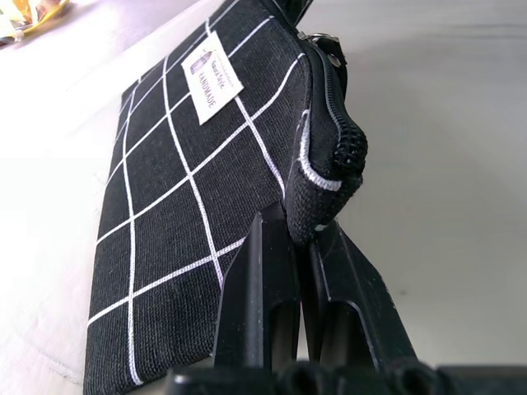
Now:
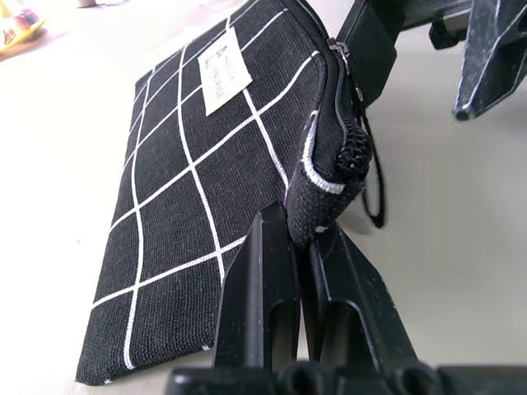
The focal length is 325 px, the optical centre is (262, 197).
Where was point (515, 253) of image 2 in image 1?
[496, 194]
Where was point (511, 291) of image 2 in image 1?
[486, 225]
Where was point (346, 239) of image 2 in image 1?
on the gripper
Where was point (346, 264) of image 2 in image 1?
on the gripper
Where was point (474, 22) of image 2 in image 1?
out of view
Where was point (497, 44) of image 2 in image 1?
out of view
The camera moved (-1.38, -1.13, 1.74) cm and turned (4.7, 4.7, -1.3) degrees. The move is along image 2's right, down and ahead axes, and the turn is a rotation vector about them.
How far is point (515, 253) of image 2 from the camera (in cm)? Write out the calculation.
Same point in image 1: (496, 194)
Lens distortion: too large to triangulate
Depth by eye ≈ 13.7 cm
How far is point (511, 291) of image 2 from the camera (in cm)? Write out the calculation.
Same point in image 1: (486, 225)
Lens distortion: too large to triangulate
Depth by eye ≈ 12.4 cm
